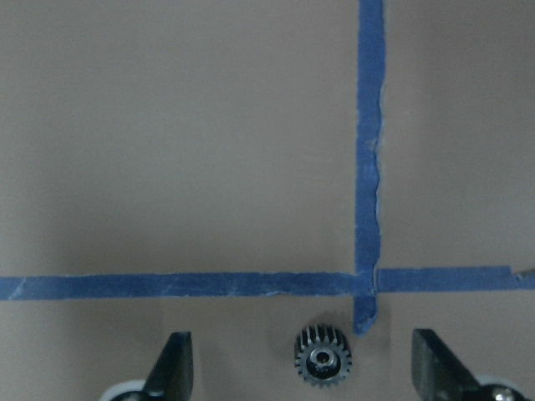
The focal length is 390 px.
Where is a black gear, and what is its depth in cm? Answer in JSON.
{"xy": [323, 363], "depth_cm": 15.1}
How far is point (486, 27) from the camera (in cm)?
13.3
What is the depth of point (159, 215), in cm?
14.8
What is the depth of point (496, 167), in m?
0.141
